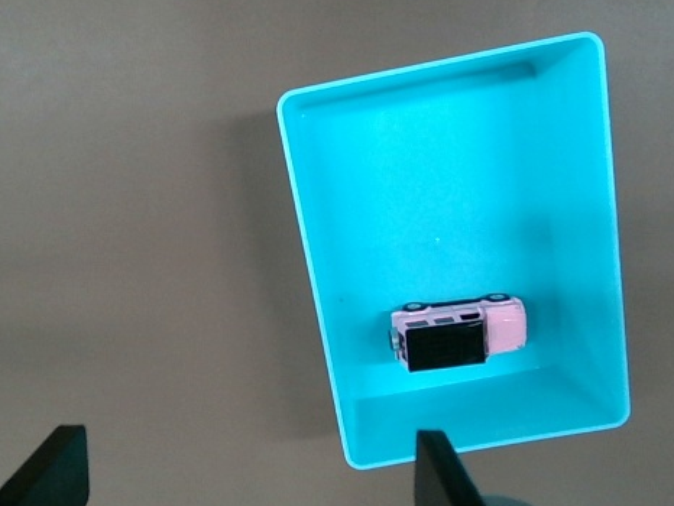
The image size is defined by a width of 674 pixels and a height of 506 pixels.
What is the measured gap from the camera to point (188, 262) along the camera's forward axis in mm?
532

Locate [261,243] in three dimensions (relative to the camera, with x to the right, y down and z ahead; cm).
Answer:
(-7.3, -0.9, 53.2)

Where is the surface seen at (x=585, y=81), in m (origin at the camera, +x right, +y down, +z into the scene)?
(0.181, -0.126, 0.419)

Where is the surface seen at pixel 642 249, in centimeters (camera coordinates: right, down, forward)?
(28.9, -0.4, 55.2)

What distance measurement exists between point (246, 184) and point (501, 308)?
0.850 feet

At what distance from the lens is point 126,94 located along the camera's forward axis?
0.49 meters

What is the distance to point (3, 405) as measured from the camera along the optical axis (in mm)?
556

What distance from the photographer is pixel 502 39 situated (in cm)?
50.3

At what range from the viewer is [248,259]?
0.54m

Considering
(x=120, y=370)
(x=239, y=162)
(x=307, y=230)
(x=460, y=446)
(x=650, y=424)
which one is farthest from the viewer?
(x=650, y=424)

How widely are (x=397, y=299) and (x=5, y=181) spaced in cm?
39.2

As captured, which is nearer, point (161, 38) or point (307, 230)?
point (307, 230)

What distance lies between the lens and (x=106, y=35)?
481 millimetres

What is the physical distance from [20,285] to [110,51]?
0.24m

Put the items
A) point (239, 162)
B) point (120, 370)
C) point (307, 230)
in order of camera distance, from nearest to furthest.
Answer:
point (307, 230)
point (239, 162)
point (120, 370)

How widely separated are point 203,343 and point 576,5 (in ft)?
1.52

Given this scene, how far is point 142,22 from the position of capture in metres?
0.48

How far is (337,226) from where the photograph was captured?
53.0 centimetres

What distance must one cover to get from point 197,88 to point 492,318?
339 millimetres

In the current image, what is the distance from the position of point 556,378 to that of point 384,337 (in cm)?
16.5

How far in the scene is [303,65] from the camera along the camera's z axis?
49.8 cm

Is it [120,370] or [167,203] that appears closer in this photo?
[167,203]
